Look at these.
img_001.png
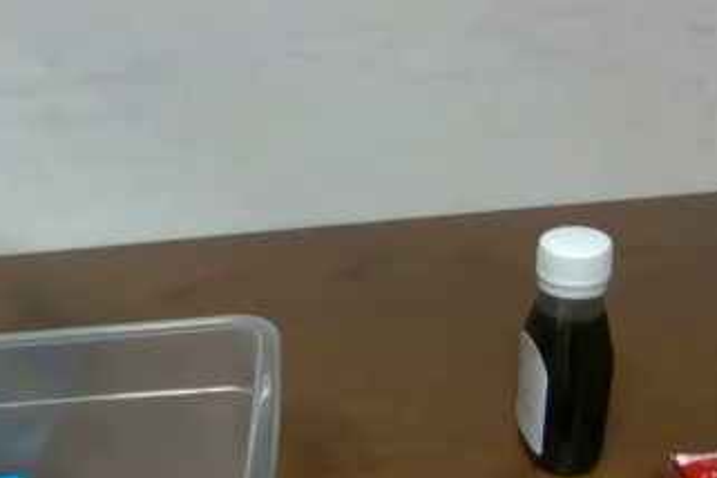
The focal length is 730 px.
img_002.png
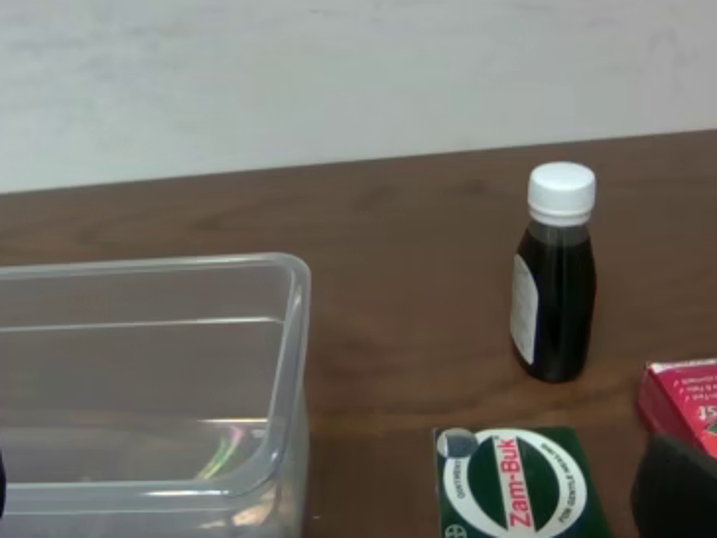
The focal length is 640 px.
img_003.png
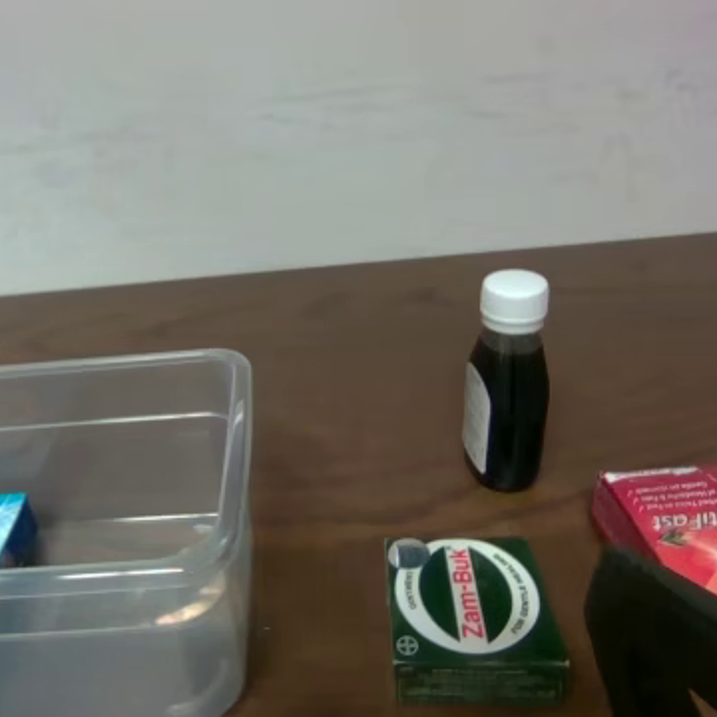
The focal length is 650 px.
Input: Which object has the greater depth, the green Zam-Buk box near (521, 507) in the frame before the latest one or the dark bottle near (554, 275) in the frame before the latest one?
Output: dark bottle
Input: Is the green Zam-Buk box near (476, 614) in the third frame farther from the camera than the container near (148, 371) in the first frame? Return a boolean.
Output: false
